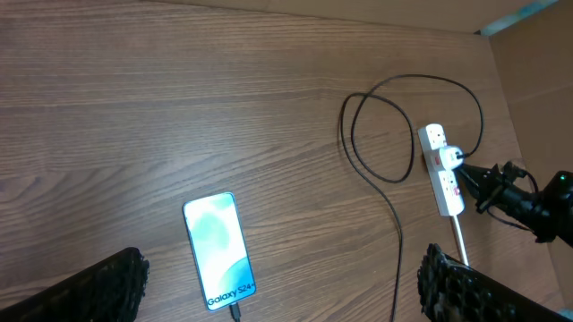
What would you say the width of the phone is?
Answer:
About 0.073 m.
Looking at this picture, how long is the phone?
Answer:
About 0.159 m.
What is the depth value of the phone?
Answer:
About 0.431 m.
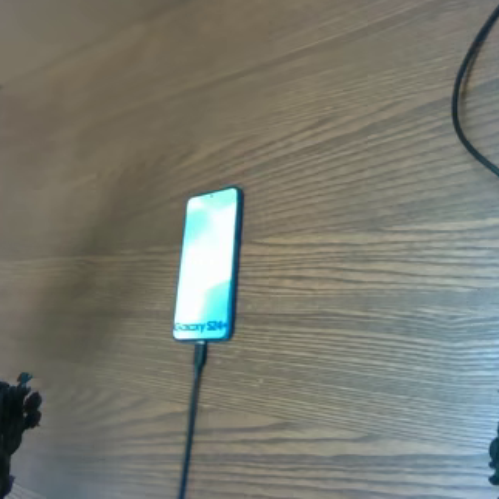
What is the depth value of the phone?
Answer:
About 0.531 m.
